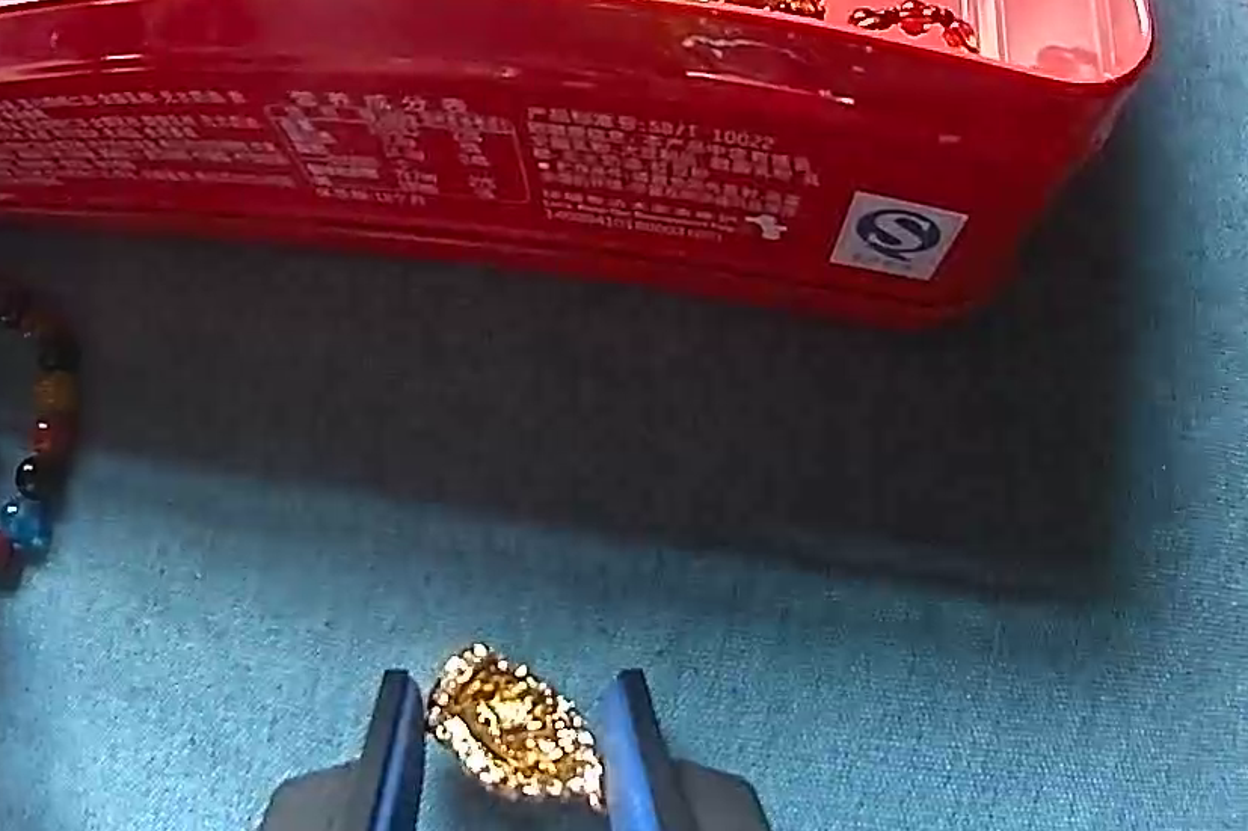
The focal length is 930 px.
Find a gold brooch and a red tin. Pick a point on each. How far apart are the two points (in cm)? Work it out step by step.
Gold brooch: pixel (519, 726), depth ≈ 12.9 cm
Red tin: pixel (421, 168), depth ≈ 12.2 cm
Gap in the image plane ≈ 7.9 cm
Depth gap = 12.9 − 12.2 = 0.7 cm
Total distance = √(gap in the image plane² + depth gap²) = √(7.9² + 0.7²) = 7.9 cm
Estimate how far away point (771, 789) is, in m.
0.126
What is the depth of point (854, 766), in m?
0.124
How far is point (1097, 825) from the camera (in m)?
0.115
